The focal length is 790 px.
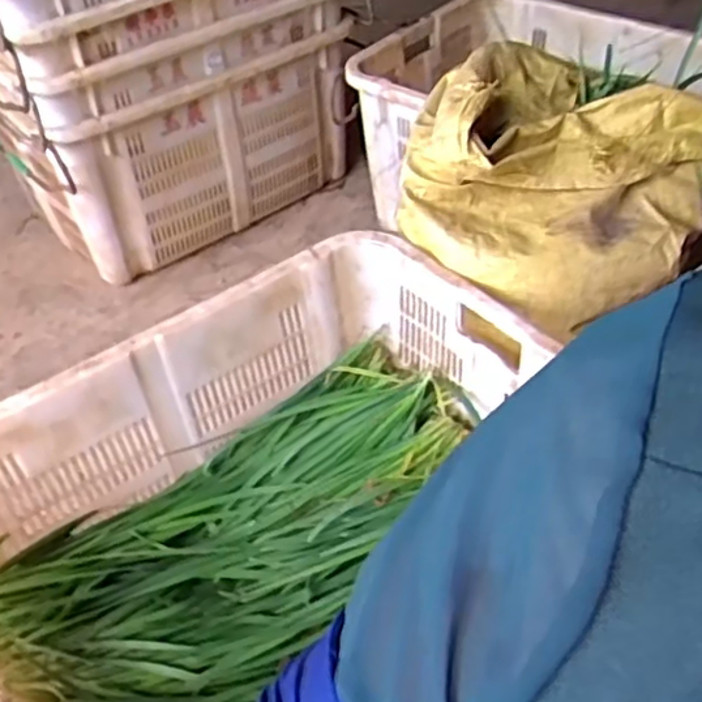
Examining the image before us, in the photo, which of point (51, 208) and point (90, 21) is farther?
point (51, 208)

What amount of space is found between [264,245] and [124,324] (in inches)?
13.74

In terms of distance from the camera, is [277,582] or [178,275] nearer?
[277,582]

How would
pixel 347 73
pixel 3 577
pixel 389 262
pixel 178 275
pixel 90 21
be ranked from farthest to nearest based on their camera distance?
pixel 178 275 → pixel 347 73 → pixel 90 21 → pixel 389 262 → pixel 3 577

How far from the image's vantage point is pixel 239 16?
1.394 m

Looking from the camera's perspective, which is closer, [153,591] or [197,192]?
[153,591]

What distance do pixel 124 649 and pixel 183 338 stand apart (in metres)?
0.337

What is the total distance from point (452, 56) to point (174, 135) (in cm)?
64.3

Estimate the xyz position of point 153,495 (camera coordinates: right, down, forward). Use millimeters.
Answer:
(-252, 184, 1015)

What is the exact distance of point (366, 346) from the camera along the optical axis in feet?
3.616

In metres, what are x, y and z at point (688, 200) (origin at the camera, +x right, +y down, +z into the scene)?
(0.441, -0.197, 1.022)

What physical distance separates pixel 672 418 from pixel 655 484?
0.066 feet

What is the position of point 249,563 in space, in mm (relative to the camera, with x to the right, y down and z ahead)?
(-116, 242, 911)

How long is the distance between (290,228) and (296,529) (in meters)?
0.865

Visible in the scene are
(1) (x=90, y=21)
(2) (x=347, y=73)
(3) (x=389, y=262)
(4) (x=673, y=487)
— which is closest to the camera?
(4) (x=673, y=487)

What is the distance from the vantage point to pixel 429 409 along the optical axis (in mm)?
1027

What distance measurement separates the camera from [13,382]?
4.510 ft

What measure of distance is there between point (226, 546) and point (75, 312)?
758 millimetres

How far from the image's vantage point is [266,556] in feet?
3.004

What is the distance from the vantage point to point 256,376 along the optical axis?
103.8 cm

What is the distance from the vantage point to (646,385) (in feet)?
0.754

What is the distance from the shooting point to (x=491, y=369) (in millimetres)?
934

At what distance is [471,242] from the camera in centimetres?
95.3
